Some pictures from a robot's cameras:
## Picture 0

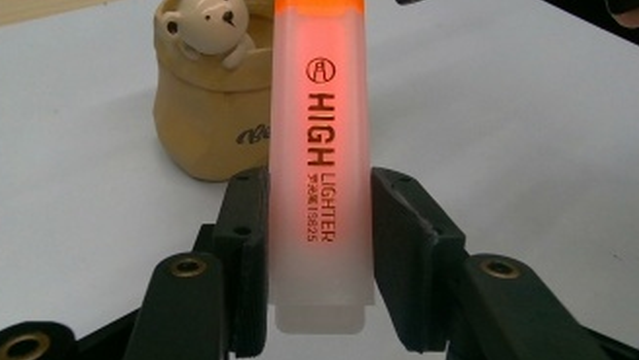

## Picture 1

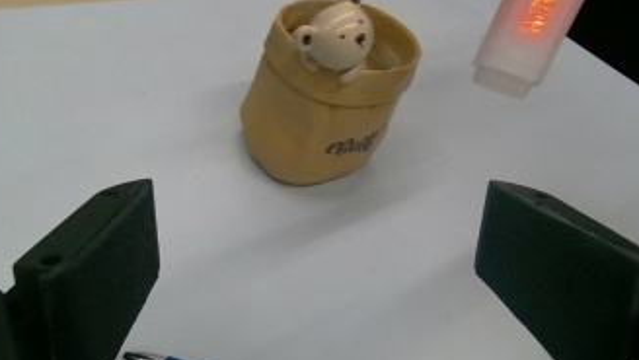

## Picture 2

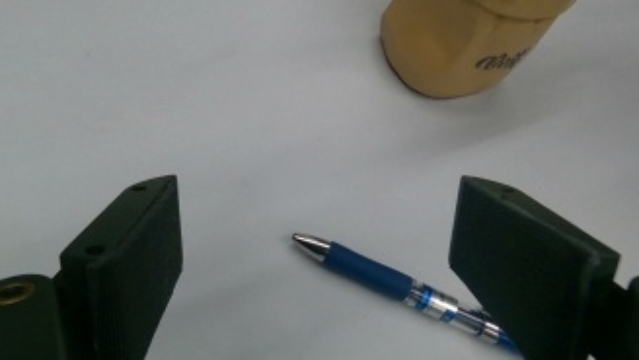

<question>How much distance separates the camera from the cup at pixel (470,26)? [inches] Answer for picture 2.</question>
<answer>8.3 inches</answer>
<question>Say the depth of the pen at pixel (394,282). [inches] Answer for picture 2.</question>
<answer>7.0 inches</answer>
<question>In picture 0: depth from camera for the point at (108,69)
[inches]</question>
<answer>11.0 inches</answer>
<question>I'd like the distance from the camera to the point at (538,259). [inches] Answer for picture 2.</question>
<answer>3.3 inches</answer>
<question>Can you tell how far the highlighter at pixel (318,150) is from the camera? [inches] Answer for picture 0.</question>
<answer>3.7 inches</answer>
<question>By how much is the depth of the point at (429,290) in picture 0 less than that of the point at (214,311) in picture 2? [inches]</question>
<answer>3.3 inches</answer>
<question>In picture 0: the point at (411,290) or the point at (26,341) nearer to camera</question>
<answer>The point at (26,341)</answer>
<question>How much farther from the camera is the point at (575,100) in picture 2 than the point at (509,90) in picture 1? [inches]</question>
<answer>4.7 inches</answer>
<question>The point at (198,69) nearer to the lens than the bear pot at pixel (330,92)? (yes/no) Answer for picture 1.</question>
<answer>No</answer>
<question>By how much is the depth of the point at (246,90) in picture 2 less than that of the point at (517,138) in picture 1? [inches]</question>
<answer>4.7 inches</answer>
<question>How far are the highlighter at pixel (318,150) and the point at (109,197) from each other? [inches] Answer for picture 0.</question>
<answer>6.3 inches</answer>
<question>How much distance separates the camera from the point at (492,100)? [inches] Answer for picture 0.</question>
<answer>12.9 inches</answer>
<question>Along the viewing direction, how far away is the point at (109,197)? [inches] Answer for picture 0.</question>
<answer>8.3 inches</answer>
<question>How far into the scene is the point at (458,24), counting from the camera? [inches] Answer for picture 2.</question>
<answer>8.4 inches</answer>
